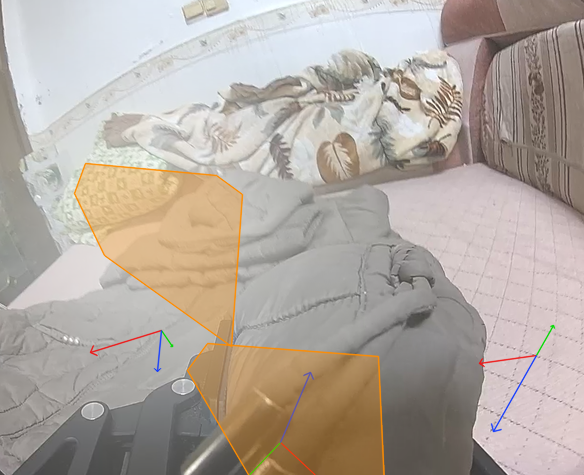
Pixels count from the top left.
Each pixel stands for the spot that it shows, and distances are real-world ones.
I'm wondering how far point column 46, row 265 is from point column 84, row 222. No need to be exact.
It's about 54 centimetres.
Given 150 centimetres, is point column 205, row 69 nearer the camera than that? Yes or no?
yes
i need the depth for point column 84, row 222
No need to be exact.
82 centimetres.
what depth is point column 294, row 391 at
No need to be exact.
6 centimetres from the camera.
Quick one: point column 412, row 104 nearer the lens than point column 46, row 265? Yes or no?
yes
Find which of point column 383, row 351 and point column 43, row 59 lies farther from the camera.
Point column 43, row 59 is further away.
